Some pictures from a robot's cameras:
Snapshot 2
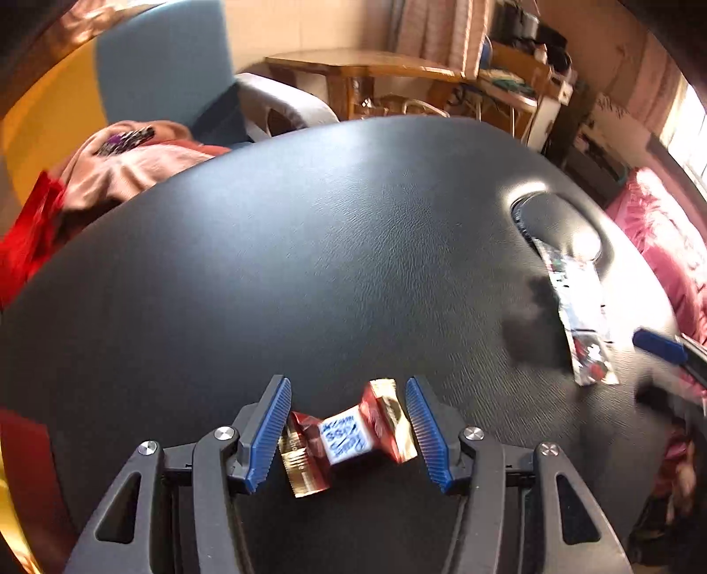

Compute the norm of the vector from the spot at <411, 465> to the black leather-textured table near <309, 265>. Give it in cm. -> approx 13.3 cm
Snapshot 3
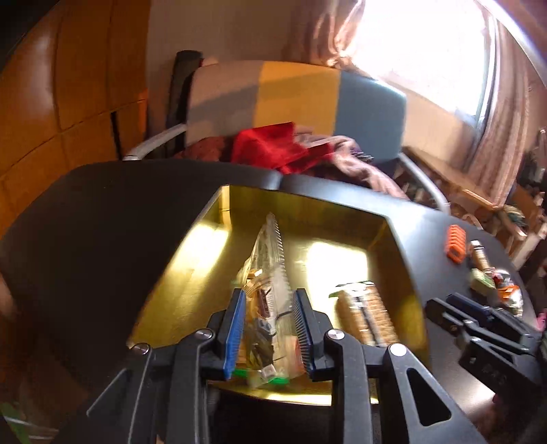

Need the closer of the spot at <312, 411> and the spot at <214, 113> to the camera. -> Closer: the spot at <312, 411>
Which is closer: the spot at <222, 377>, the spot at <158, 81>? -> The spot at <222, 377>, I think.
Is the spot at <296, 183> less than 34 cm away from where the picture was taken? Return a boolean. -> false
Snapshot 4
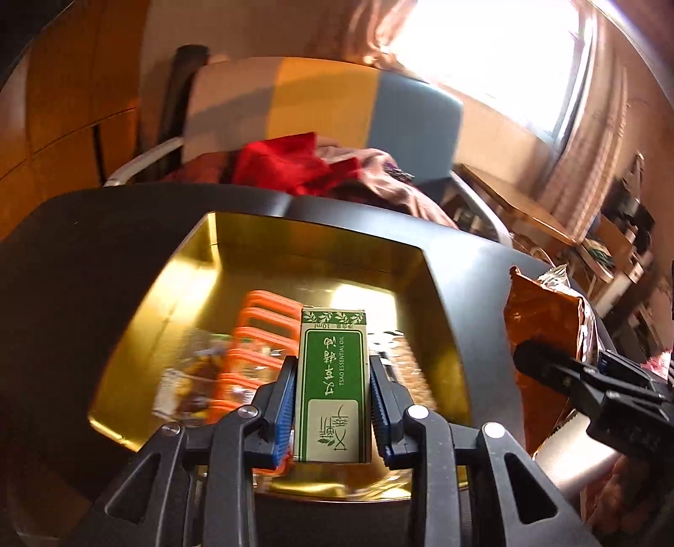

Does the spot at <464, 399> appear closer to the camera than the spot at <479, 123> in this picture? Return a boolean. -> true
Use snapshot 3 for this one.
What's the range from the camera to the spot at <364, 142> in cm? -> 87.0 cm from the camera.
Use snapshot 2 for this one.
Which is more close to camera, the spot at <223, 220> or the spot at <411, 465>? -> The spot at <411, 465>, I think.
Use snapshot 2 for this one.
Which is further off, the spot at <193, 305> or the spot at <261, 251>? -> Farther: the spot at <261, 251>
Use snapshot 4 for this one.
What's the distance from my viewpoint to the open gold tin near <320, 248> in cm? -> I'd say 32.2 cm.
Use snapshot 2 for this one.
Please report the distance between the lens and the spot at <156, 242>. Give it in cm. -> About 18.2 cm.
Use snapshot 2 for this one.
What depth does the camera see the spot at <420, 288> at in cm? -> Looks like 16.9 cm.
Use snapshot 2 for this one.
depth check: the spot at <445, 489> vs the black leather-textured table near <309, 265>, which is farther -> That's the black leather-textured table near <309, 265>.
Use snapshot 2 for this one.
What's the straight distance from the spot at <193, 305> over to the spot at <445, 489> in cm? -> approx 16.8 cm
